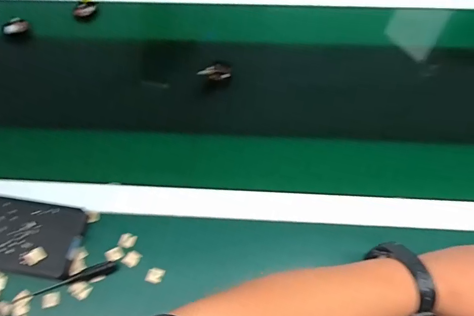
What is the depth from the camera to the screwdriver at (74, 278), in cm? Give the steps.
Opposite edges: (12, 300), (117, 268)
Physical span parallel to the image plane ≈ 13.1 cm
Span in pixels = √((117 - 12)² + (300 - 268)²) = 110 px
Focal length ≈ 350 px
Distance from the camera = focal length · physical span / span in pixels = 350 · 13.1 / 110 = 41.7 cm
